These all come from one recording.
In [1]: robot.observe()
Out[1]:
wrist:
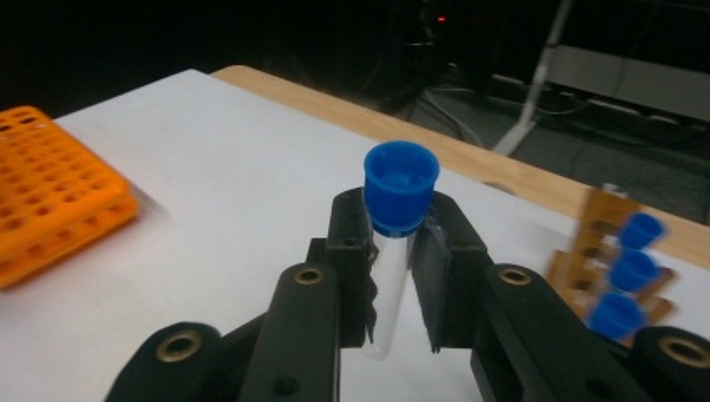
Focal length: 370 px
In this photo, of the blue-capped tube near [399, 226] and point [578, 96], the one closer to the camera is the blue-capped tube near [399, 226].
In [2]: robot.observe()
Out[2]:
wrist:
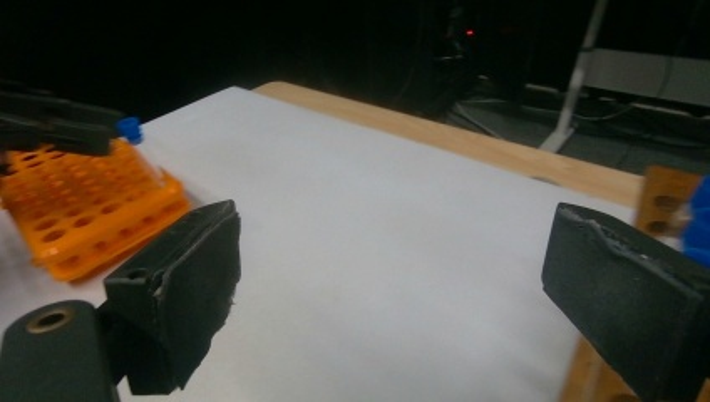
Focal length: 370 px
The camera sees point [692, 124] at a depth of 162.4 centimeters.
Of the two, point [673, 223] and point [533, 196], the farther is point [533, 196].
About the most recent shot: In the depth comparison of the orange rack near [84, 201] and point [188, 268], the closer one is point [188, 268].
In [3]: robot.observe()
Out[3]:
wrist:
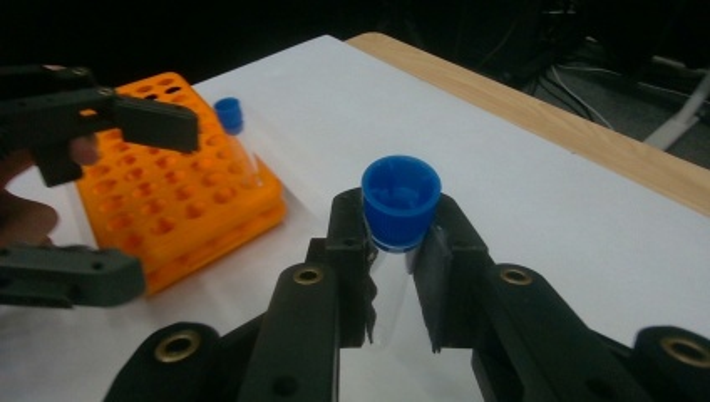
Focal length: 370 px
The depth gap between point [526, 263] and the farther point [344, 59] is 24.0 centimeters.
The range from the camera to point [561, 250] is 27.6 centimeters.
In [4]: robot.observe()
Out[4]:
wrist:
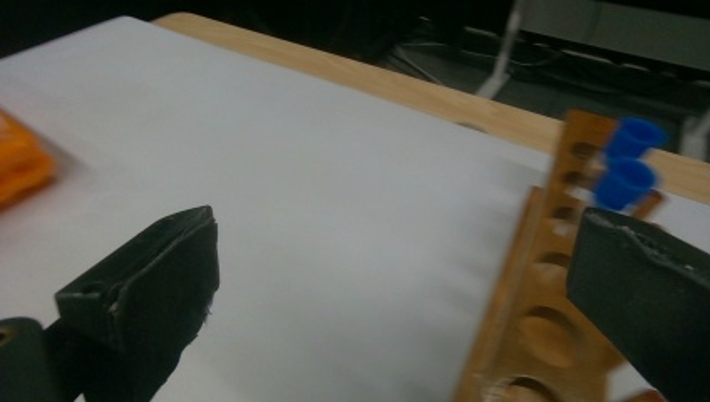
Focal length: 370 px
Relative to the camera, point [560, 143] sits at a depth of 21.1 centimeters.
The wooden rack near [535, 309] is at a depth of 13.9 centimeters.
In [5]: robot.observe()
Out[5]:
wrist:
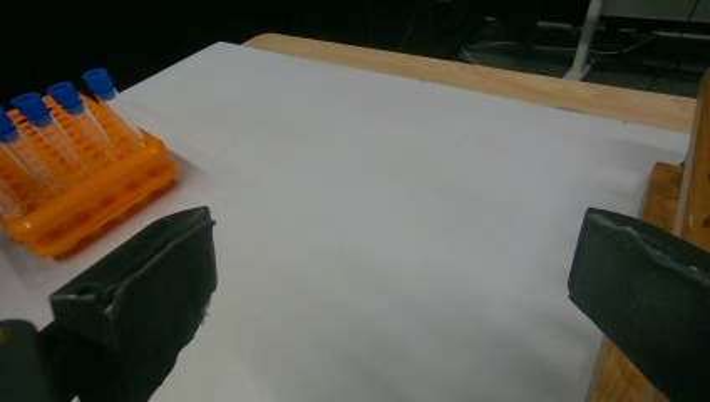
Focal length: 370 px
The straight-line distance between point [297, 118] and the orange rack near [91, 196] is 20.7 centimeters.
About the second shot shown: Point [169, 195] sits 34.2 centimeters from the camera.
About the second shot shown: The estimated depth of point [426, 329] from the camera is 26.2 centimeters.
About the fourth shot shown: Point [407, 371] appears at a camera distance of 20.4 centimeters.
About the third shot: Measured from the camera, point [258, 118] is 41.8 centimeters away.
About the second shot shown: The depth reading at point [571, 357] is 23.8 centimeters.
